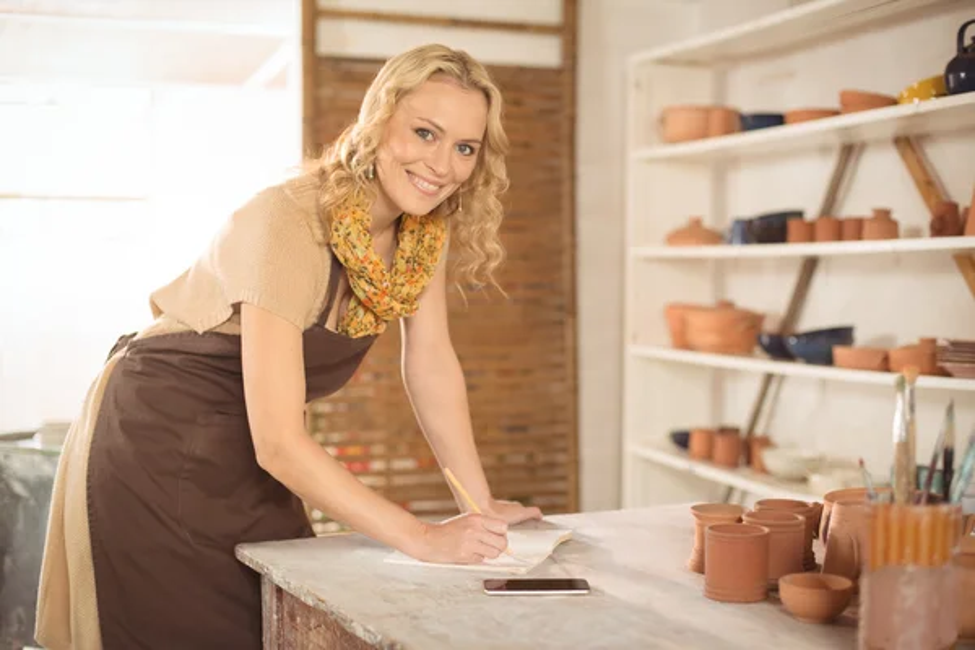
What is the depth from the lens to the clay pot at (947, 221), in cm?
344.9
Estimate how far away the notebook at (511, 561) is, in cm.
189.3
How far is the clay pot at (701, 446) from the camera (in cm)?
448.6
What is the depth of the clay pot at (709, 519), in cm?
182.1
